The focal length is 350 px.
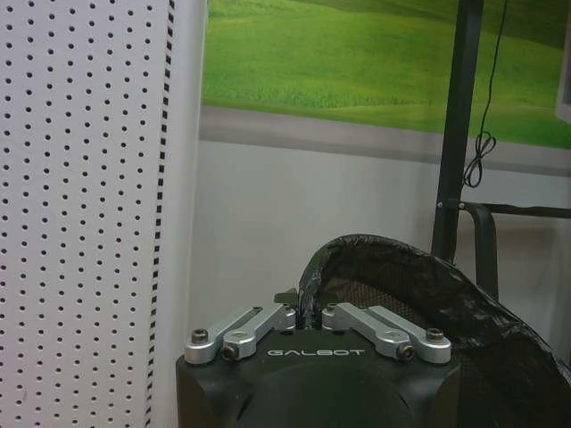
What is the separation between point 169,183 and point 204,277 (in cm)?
56.8

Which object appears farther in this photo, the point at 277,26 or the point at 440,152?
the point at 440,152

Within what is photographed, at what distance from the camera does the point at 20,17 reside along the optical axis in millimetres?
323

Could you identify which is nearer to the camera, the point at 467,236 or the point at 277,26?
the point at 277,26

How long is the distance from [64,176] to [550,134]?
127.6 centimetres

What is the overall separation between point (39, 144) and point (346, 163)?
73.5 cm

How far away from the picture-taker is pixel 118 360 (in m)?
0.36

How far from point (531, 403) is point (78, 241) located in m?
0.43

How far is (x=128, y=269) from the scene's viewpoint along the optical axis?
1.178 ft

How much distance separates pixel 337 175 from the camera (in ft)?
3.10

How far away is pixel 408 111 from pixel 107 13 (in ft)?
2.69

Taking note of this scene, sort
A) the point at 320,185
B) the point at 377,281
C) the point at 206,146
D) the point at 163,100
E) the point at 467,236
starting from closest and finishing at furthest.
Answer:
the point at 377,281
the point at 163,100
the point at 206,146
the point at 320,185
the point at 467,236

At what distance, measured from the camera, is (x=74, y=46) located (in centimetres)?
33.4

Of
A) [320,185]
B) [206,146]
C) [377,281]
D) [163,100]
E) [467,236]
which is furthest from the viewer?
[467,236]

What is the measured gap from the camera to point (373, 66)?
0.94m

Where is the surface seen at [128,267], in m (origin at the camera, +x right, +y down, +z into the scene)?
(-0.162, 0.050, 0.359)

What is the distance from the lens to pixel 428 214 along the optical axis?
1.01m

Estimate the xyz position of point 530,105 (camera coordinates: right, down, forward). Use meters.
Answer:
(0.731, -0.343, 1.047)

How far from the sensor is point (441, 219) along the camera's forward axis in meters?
0.87

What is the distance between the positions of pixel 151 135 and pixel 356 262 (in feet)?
0.78

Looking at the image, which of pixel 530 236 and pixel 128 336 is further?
pixel 530 236

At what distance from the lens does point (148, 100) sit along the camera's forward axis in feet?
1.15

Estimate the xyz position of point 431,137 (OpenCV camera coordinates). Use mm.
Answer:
(408, -232, 992)
